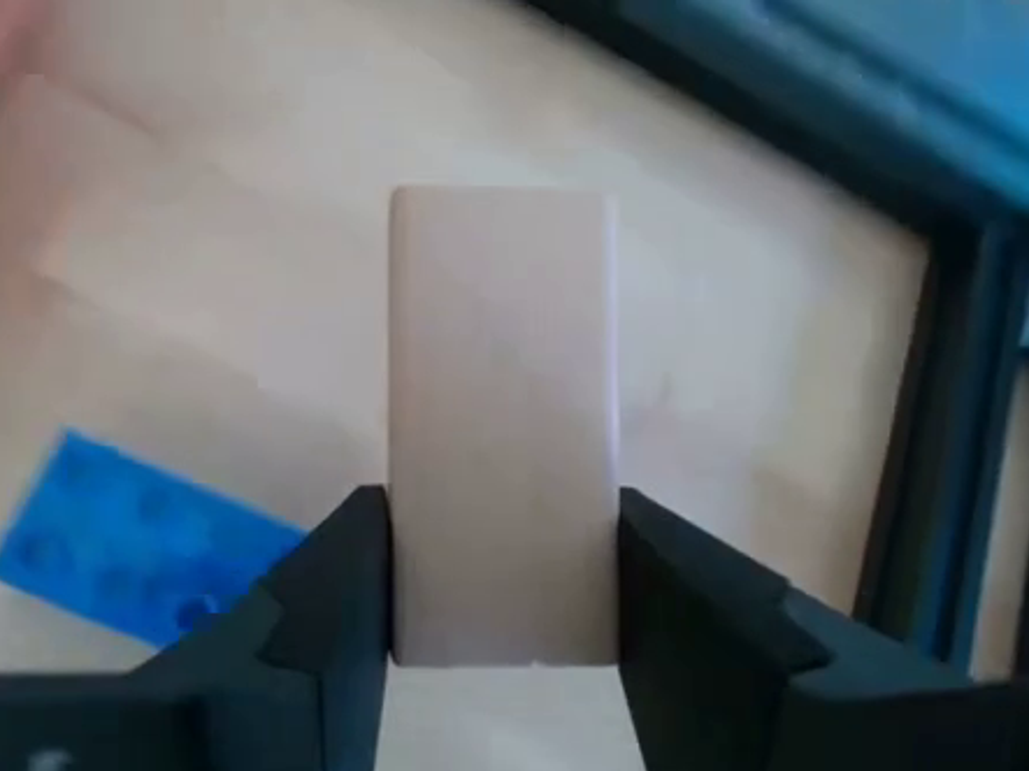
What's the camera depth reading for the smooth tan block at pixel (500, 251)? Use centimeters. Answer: 9.5 cm.
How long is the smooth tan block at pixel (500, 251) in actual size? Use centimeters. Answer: 5.9 cm.
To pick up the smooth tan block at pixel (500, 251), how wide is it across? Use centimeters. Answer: 2.8 cm.
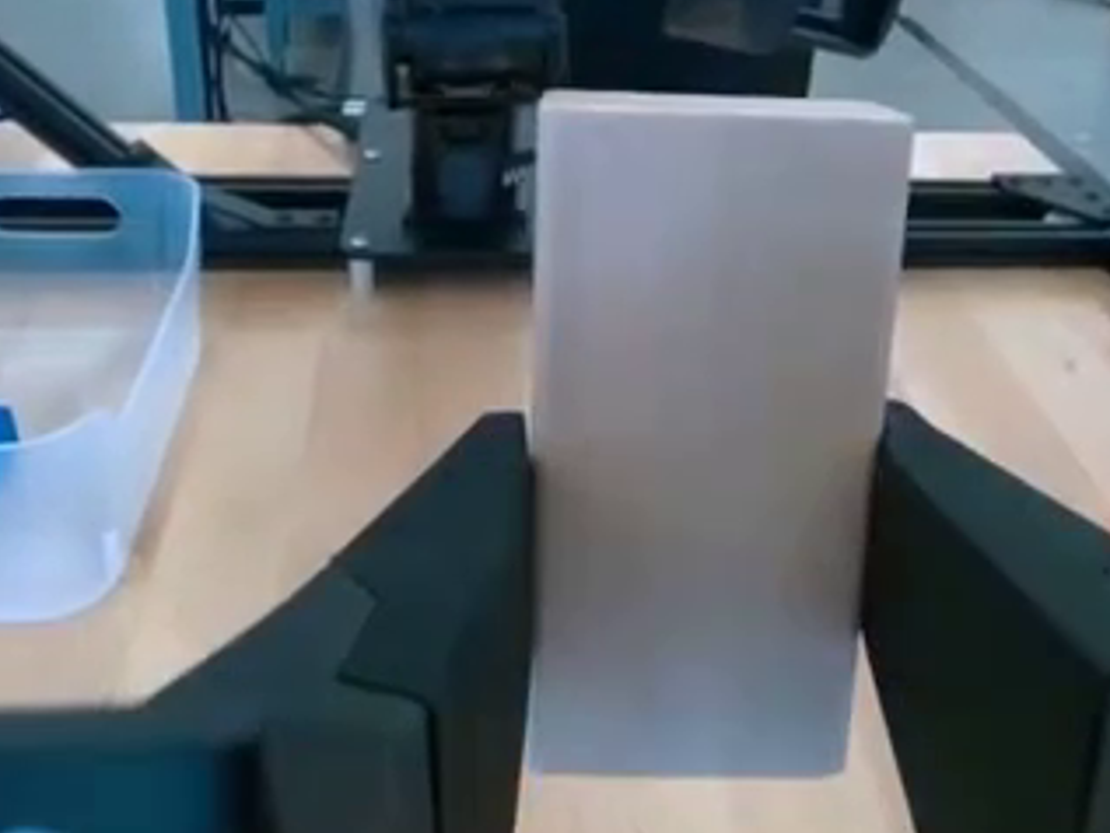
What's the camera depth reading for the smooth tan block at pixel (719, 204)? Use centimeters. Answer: 9.6 cm.
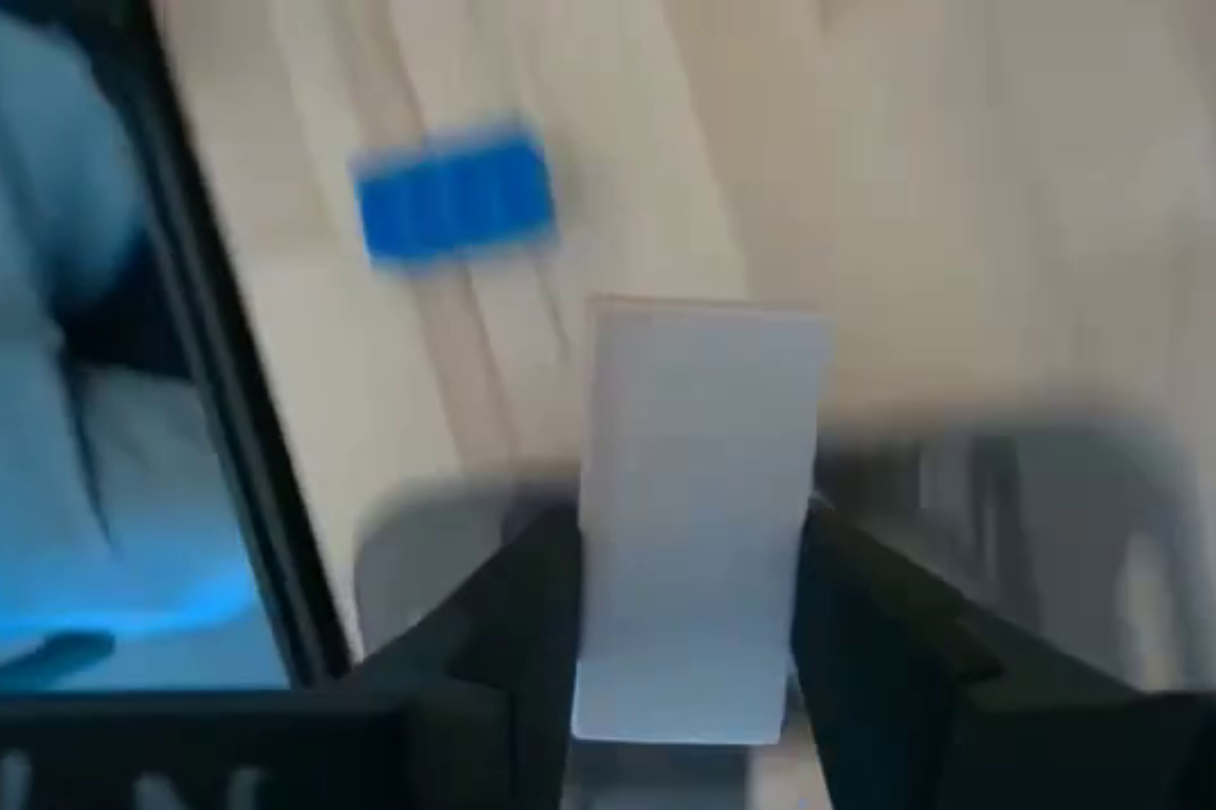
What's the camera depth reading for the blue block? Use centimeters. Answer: 25.0 cm.
